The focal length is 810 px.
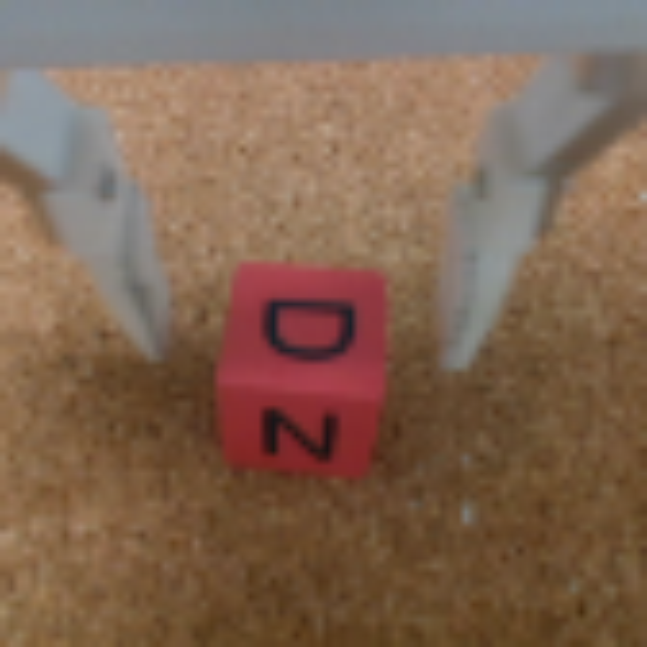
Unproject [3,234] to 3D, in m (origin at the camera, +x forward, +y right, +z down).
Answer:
(0.223, -0.089, -0.025)

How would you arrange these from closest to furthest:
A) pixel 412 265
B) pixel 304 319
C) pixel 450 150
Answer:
pixel 304 319 < pixel 412 265 < pixel 450 150

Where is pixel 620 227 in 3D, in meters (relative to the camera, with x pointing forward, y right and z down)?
(0.240, 0.085, -0.029)

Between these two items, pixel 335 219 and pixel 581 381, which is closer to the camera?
pixel 581 381

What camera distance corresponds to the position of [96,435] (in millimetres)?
189

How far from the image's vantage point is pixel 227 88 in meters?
0.267

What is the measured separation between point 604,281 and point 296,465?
0.104 m

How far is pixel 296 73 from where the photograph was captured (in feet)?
0.898

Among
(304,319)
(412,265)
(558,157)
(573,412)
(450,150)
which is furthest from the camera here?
(450,150)

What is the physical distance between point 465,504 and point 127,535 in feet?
0.246

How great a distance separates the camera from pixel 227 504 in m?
0.180

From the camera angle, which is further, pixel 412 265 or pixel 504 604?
pixel 412 265

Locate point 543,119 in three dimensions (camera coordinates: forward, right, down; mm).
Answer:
(147, 38, -37)

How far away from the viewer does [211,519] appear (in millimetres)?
178

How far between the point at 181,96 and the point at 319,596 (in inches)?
6.57

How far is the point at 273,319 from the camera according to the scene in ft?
0.552

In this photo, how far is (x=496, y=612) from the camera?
170 millimetres

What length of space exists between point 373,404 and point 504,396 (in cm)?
5.3

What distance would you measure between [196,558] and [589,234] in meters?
0.144

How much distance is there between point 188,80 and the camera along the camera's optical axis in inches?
10.52

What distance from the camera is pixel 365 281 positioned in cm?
17.6

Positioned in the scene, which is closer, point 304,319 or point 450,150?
point 304,319

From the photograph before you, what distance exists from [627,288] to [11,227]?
0.171 meters
